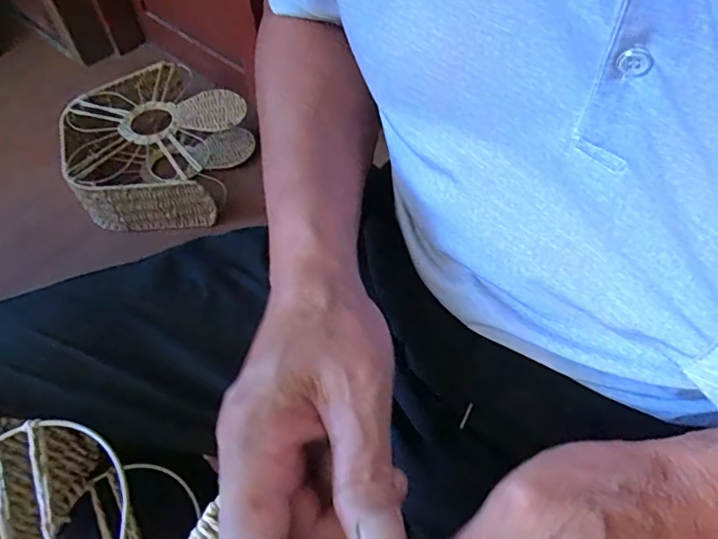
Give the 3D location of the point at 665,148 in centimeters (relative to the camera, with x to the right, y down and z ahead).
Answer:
(11.2, -4.4, 20.0)

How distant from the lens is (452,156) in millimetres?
293

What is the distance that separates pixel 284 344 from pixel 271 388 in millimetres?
21

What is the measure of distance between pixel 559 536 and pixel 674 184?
13.5cm

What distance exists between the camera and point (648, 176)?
0.212 m

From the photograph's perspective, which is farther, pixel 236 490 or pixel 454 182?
pixel 454 182

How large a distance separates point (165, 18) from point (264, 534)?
1436 millimetres

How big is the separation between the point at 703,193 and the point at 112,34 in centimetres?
145.5

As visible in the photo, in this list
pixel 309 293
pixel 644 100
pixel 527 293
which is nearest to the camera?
pixel 644 100

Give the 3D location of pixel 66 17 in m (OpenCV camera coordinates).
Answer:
(-0.702, -0.605, 1.317)

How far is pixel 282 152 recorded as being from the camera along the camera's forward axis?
330 mm

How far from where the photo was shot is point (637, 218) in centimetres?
22.8

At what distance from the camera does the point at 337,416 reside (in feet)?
0.738

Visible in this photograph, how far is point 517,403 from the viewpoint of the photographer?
313 millimetres

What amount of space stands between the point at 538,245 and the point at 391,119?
114 mm

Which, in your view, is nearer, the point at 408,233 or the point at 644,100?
the point at 644,100

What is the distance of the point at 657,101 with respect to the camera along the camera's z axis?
0.195 meters

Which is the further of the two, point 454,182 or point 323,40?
point 323,40

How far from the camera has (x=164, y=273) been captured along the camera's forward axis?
0.389 m

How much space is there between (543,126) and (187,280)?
25.6 cm

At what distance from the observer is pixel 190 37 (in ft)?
4.024

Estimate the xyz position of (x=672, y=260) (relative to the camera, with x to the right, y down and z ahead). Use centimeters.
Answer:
(12.7, -0.4, 22.2)

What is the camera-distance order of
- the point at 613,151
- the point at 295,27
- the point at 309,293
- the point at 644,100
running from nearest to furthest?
the point at 644,100, the point at 613,151, the point at 309,293, the point at 295,27
